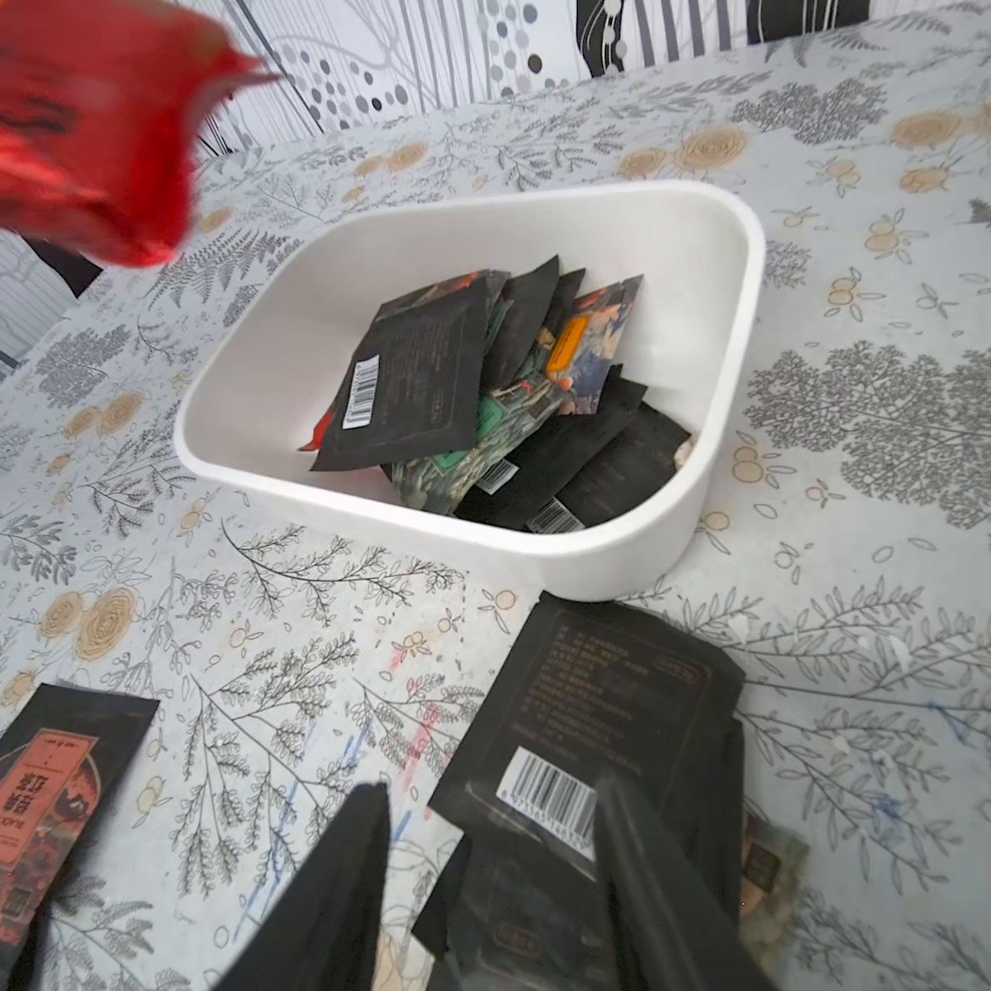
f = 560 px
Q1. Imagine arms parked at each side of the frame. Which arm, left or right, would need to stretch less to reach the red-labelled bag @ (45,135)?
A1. left

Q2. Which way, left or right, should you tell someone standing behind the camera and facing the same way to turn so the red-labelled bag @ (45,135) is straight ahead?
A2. left

